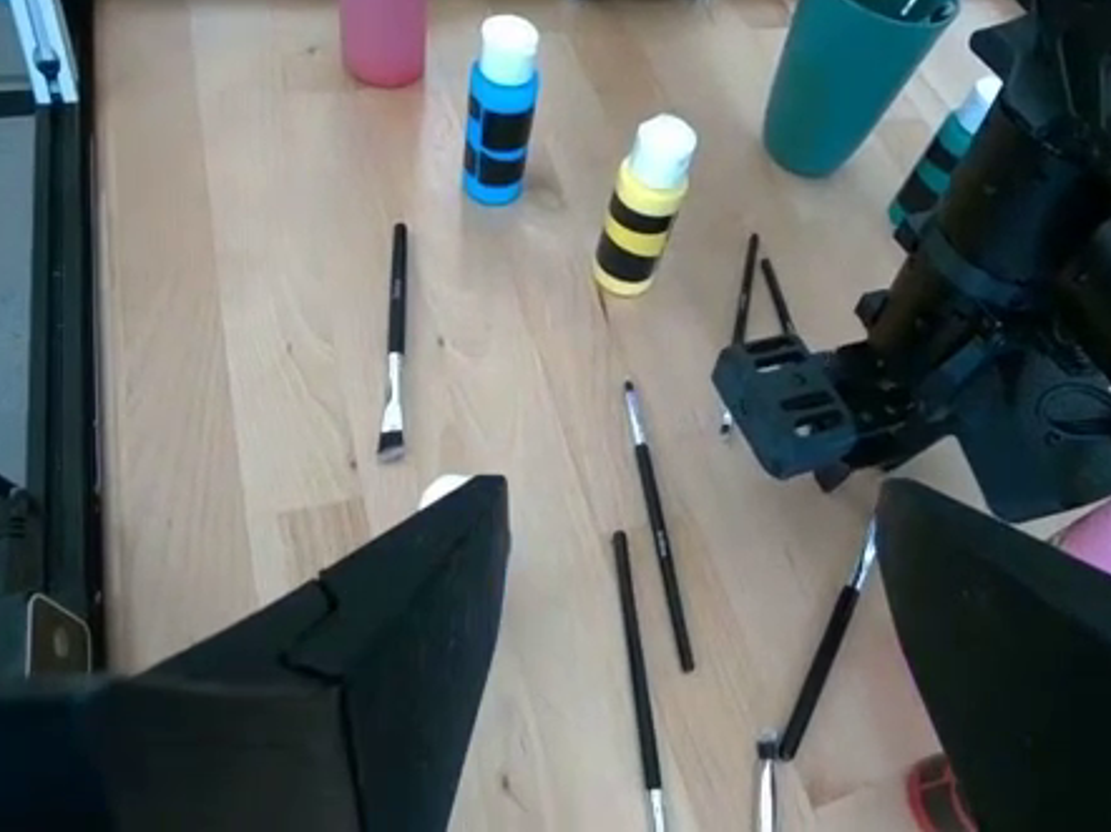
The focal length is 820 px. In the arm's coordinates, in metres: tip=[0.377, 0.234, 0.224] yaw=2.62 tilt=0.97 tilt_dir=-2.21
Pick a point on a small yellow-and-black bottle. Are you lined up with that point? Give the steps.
Small yellow-and-black bottle: at (654, 174)
Going straight down, the gripper lands at: (545, 777)
Error right in the picture ≈ 0.030 m
Error up in the picture ≈ 0.237 m
Picture right, in the arm's axes = (cos(yaw), sin(yaw)) = (cos(2.62), sin(2.62)) = (-0.867, 0.498)
Picture up, in the arm's axes = (-sin(yaw), cos(yaw)) = (-0.498, -0.867)
Move = error right · picture right + error up · picture up = 0.030 · (-0.867, 0.498) + 0.237 · (-0.498, -0.867) = (-0.144, -0.191) m
Goal = tip + move = (0.377, 0.234) + (-0.144, -0.191) = (0.233, 0.043) m
Distance to move = √((-0.144)² + (-0.191)²) = 0.239 m
Lined up (within 0.02 m)? 0.239 ≥ 0.02, so no
